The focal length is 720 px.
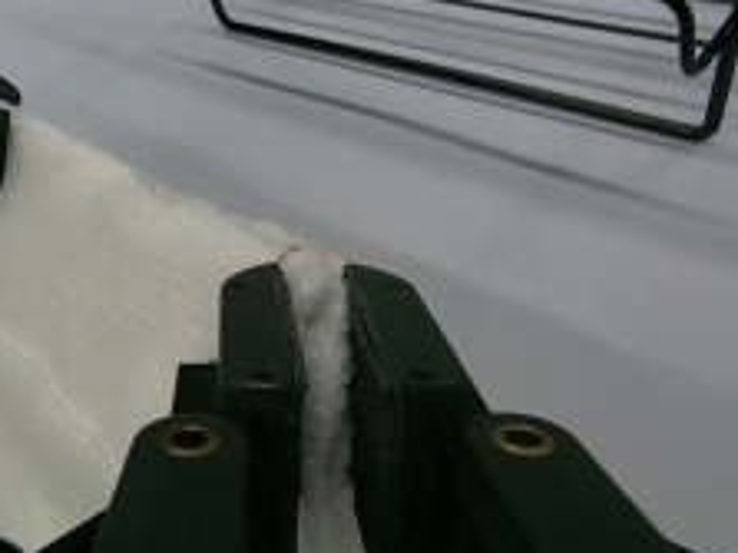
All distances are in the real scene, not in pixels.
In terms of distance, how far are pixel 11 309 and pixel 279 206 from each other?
0.335 feet

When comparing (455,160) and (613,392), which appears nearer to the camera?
(613,392)

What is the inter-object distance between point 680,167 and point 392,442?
168mm

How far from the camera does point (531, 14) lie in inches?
10.77

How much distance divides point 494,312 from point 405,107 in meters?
0.09

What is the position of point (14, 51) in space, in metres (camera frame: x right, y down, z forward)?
(-0.181, -0.116, 0.343)

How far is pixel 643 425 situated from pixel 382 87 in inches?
5.88

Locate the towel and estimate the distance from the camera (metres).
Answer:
(77,293), 0.142 metres

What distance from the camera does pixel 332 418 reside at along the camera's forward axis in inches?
3.71

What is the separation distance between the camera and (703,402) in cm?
17.3

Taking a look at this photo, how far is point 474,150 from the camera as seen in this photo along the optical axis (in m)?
0.24

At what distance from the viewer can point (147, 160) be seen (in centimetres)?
26.5

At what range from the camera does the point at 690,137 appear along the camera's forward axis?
0.22m

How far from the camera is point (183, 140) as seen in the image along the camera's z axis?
0.881 feet

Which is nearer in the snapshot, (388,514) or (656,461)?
(388,514)

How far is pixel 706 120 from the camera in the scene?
216 millimetres

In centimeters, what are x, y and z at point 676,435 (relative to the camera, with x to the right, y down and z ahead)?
(6.5, 3.4, 16.8)

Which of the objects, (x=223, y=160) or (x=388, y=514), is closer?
(x=388, y=514)
